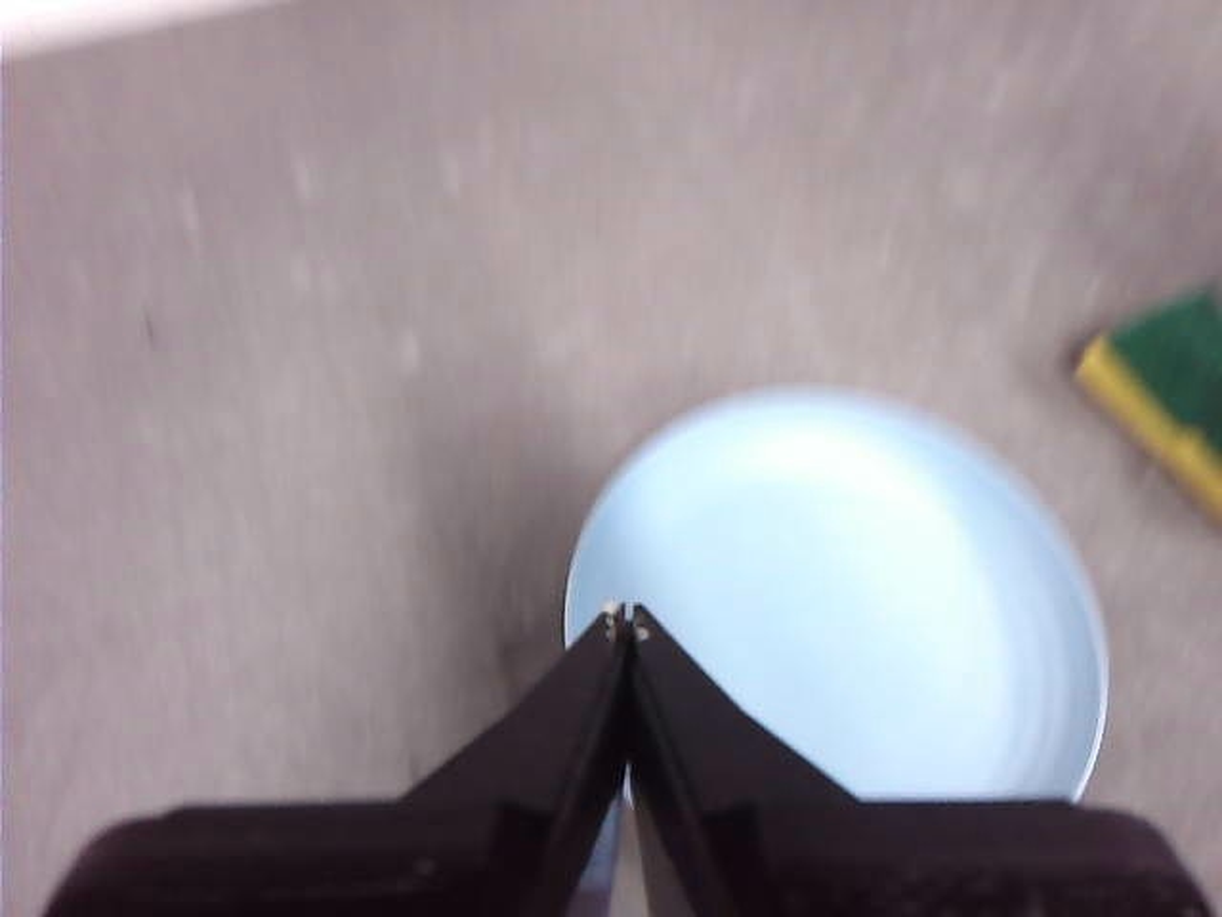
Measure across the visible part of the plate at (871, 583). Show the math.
True size ≈ 20.2 cm
Edge pixels: (626, 464), (1102, 717)
Apparent size = √((1102 - 626)² + (717 - 464)²) = 539 px
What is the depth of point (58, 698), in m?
0.339
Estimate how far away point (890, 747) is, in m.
0.326
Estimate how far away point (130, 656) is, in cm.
34.8
